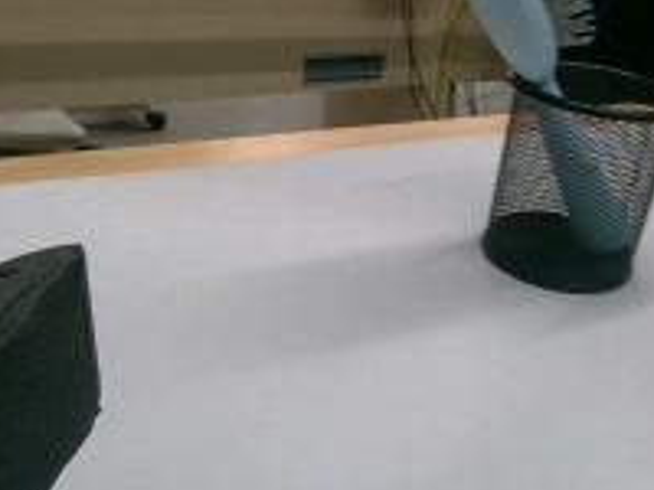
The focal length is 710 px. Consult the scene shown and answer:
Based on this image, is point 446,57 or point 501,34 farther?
point 446,57

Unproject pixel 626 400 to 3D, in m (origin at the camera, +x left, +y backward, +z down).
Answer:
(-0.122, -0.285, 0.063)

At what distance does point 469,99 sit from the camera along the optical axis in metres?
1.868

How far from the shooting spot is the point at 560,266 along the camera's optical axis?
354mm

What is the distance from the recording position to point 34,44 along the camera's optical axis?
1.365 metres

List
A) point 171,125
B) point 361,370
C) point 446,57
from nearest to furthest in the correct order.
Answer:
point 361,370
point 446,57
point 171,125

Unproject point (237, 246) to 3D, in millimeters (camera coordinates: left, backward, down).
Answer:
(47, -375, 1)

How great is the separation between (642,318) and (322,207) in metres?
0.187

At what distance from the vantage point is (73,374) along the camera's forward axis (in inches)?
3.45

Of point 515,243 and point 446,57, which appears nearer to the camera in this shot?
point 515,243

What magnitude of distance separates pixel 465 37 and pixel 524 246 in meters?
1.522

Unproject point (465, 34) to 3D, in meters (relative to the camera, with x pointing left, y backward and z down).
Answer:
(-0.351, -1.765, -0.531)

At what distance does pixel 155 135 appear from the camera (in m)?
2.164

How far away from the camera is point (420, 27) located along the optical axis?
5.557 ft

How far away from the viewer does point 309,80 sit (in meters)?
1.660

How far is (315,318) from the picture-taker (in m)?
0.323

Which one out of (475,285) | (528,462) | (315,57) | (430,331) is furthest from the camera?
(315,57)

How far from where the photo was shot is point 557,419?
0.273m

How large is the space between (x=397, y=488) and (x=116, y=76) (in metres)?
1.378

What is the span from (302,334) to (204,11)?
129.7 cm

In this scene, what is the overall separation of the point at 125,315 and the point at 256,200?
136 mm

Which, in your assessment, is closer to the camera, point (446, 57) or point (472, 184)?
point (472, 184)

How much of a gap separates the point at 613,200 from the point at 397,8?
4.667 feet
